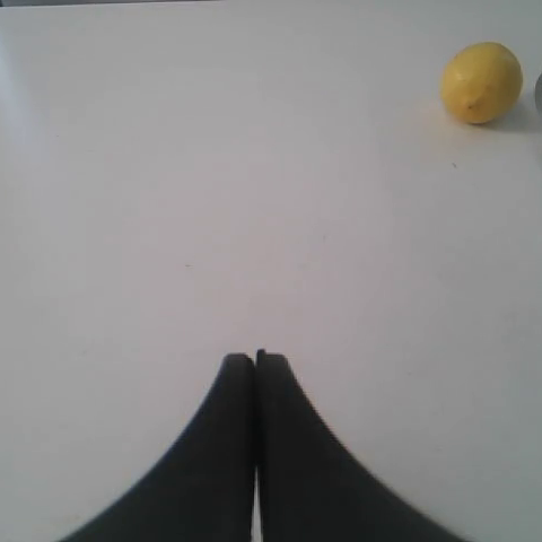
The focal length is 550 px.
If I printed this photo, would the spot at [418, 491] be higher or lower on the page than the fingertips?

In the photo, the spot at [418, 491] appears lower than the fingertips.

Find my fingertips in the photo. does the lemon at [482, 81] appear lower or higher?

The lemon at [482, 81] is higher in the photo.

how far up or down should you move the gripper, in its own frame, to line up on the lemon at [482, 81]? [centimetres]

You'd move 4 centimetres up.

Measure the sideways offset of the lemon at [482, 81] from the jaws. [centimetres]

Roughly 15 centimetres right for the lemon at [482, 81].

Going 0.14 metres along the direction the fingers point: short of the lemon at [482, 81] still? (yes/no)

yes

